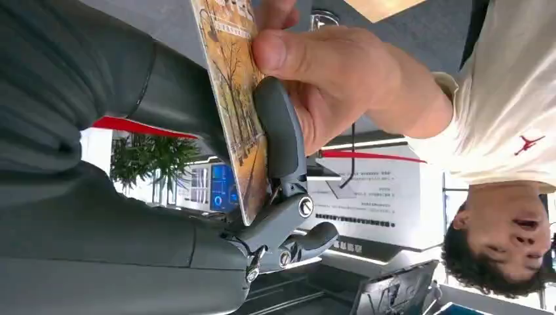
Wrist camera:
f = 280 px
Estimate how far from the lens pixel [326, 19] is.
1.664 m.
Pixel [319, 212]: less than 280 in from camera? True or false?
True.
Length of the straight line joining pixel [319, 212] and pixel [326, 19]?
2.835 m.
